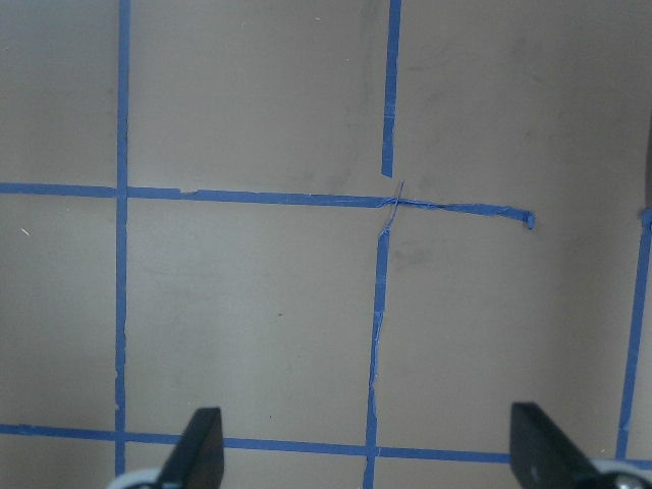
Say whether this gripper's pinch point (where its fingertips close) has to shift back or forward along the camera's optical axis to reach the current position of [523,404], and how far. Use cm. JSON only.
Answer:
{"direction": "back", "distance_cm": 1.9}

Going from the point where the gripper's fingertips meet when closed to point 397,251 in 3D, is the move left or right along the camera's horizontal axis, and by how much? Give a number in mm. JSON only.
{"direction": "right", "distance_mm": 50}

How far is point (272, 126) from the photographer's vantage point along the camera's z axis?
16.99 inches

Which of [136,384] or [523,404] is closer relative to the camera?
[523,404]

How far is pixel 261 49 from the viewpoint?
1.393 feet

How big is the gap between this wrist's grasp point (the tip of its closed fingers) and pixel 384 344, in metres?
0.295

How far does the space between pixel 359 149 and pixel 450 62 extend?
0.111 metres

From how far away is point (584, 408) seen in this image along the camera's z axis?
0.449 meters

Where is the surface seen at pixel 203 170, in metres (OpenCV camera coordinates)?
(-0.120, -0.066, 0.438)

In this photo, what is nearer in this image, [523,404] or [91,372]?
[523,404]

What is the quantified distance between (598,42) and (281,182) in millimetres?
309

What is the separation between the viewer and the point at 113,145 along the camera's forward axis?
438 mm

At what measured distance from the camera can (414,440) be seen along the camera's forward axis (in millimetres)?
458

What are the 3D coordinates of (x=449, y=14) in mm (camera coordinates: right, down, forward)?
(104, -201, 416)

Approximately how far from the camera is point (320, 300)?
44.7cm

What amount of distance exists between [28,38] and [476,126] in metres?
0.418

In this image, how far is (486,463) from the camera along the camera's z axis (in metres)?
0.458

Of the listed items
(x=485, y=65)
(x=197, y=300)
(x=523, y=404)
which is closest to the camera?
(x=523, y=404)

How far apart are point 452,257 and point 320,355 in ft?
0.513

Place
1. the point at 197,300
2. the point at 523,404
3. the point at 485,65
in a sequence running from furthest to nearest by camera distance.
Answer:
the point at 197,300, the point at 485,65, the point at 523,404

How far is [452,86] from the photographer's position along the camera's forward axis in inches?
16.64

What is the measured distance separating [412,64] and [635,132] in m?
0.210

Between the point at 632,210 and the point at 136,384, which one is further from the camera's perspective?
the point at 136,384

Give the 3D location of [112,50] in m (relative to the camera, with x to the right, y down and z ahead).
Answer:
(-0.200, -0.174, 0.428)

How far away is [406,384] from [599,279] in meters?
0.204

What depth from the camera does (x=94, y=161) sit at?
0.440 meters

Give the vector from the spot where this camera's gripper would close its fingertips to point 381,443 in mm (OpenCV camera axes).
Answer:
(37, 138, 300)
